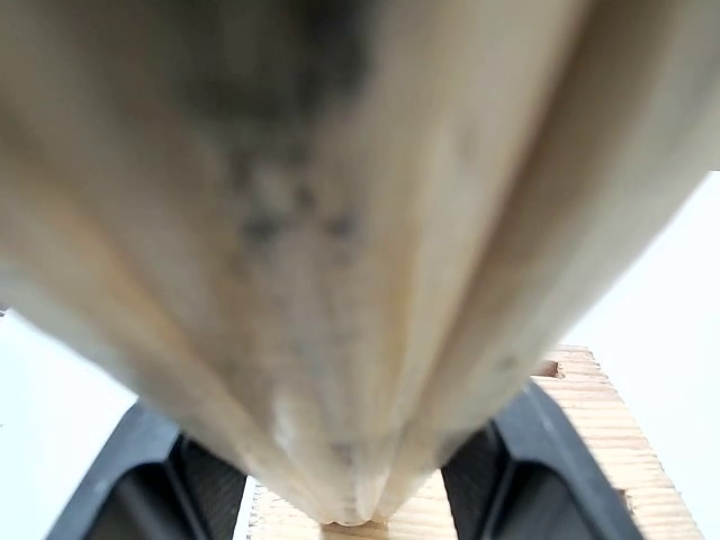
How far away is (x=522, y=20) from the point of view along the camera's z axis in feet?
0.109

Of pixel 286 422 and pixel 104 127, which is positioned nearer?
pixel 104 127

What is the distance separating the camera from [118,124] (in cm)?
3.6

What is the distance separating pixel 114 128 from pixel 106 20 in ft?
0.034

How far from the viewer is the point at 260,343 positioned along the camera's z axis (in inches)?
1.82

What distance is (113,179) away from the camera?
0.121ft

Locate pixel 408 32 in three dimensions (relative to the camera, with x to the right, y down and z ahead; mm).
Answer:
(6, -25, 33)

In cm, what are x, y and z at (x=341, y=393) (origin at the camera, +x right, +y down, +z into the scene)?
(-0.1, 1.6, 5.3)

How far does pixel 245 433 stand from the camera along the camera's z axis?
0.060 metres

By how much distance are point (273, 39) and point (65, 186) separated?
0.091ft

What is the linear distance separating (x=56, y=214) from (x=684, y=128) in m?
0.071

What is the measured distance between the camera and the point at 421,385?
5.6 centimetres

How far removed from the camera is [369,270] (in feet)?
0.130

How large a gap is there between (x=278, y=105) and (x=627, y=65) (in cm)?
3.7

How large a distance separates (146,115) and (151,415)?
0.159 feet

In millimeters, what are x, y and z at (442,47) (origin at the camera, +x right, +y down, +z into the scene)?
(9, -24, 34)

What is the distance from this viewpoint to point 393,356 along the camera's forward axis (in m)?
0.051

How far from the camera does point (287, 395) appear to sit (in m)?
0.053

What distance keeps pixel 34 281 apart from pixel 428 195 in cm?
4.8

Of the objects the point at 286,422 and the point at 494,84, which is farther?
the point at 286,422
